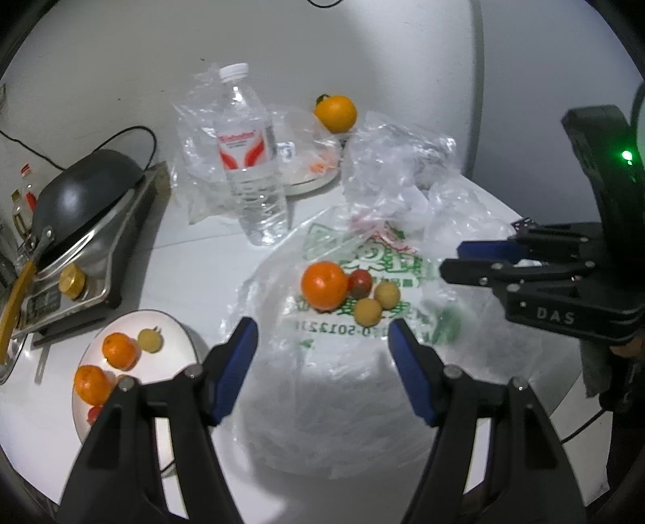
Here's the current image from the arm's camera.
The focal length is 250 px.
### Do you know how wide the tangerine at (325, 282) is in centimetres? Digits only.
4.2

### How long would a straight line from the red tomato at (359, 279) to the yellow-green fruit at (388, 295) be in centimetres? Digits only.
3.3

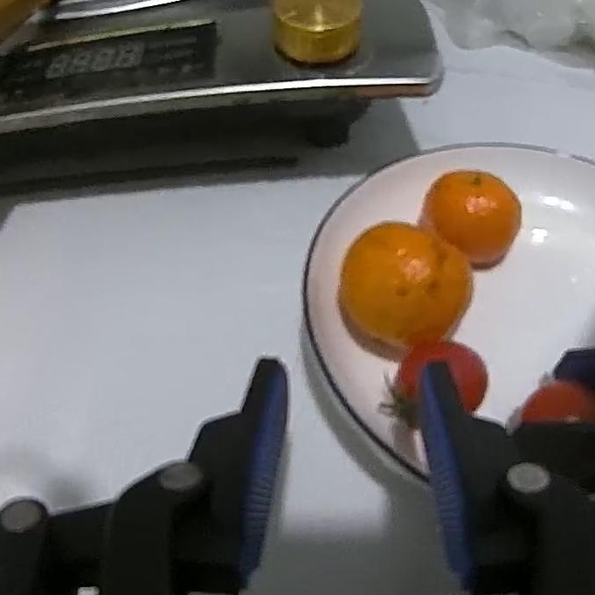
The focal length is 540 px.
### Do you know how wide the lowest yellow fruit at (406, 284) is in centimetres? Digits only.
4.2

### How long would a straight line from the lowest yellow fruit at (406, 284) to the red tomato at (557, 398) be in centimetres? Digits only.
5.7

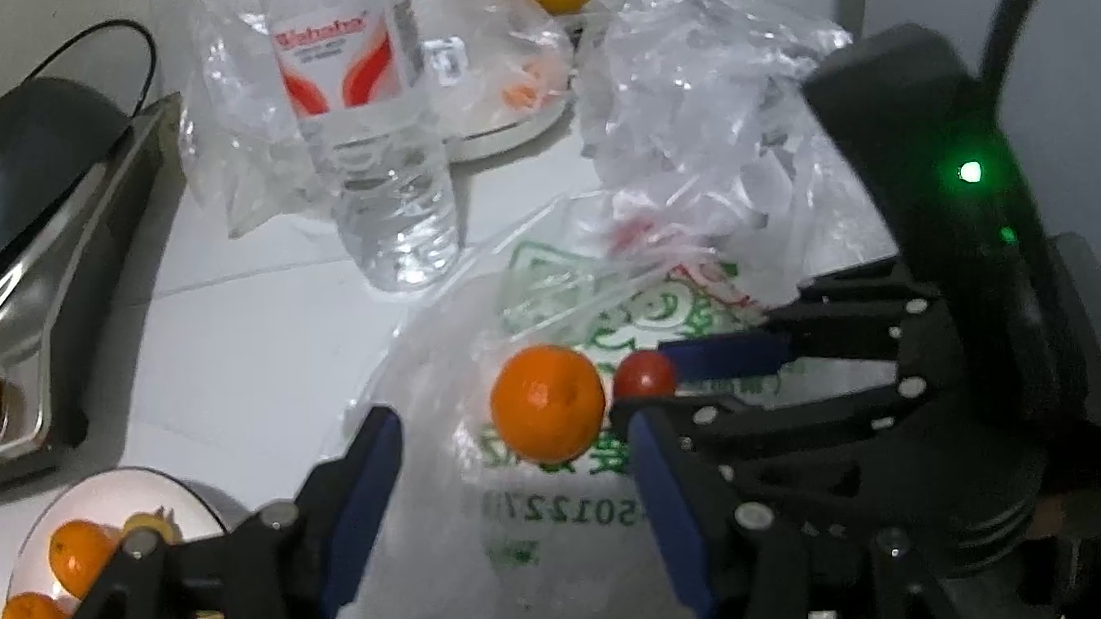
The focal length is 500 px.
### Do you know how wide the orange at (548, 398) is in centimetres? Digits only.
4.1

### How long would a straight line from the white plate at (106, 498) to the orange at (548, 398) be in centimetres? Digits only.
21.1

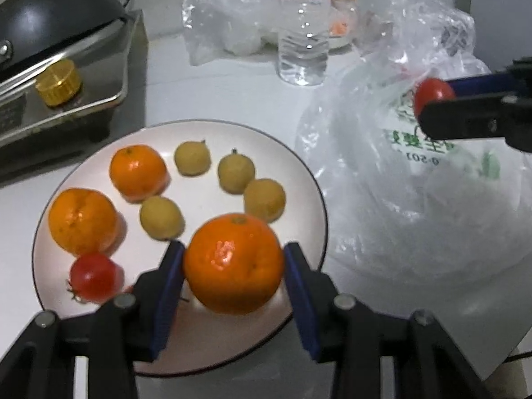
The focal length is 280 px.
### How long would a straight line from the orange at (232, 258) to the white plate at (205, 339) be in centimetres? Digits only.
4.7

